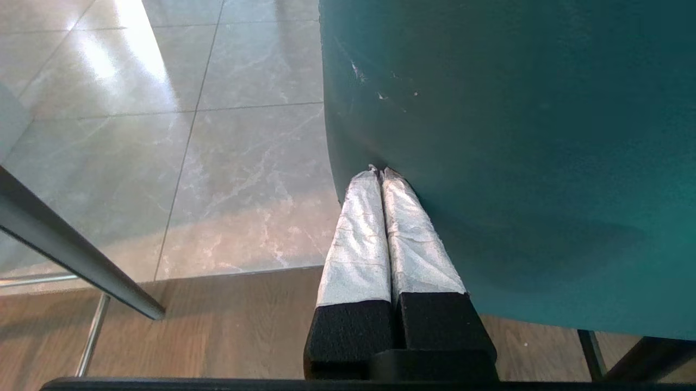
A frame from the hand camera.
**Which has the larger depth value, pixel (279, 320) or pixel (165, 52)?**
pixel (165, 52)

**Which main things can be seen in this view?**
A teal surface, gripper fingers, metal bars, and tiled and wood-look flooring

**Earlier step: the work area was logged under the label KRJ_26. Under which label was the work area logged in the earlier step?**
The work area was logged under the label KRJ_26.

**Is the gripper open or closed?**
The gripper is closed, with its two fingertips together.

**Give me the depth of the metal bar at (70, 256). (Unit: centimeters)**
47.0

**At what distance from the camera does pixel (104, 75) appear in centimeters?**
119.6

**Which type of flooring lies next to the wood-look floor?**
Shiny grey tiles

